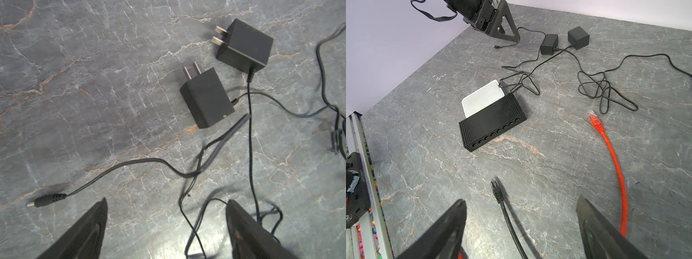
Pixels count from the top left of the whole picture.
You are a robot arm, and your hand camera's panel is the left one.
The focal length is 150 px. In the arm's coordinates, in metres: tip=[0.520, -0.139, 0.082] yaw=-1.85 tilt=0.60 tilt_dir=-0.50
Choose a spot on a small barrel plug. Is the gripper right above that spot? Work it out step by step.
Small barrel plug: pixel (47, 200)
Spot straight below the gripper: (152, 185)
Gap right in the picture ≈ -0.101 m
Gap up in the picture ≈ -0.010 m
Picture right, in the arm's axes = (cos(yaw), sin(yaw)) = (cos(-1.85), sin(-1.85)) = (-0.276, -0.961)
Picture up, in the arm's axes = (-sin(yaw), cos(yaw)) = (0.961, -0.276)
Move = gap right * picture right + gap up * picture up = -0.101 * (-0.276, -0.961) + (-0.010) * (0.961, -0.276) = (0.018, 0.100) m
New position = tip + move = (0.520, -0.139) + (0.018, 0.100) = (0.538, -0.039) m
Length of the move = sqrt(0.018^2 + 0.100^2) = 0.102 m
Lined up (within 0.02 m)? 0.102 >= 0.02, so no
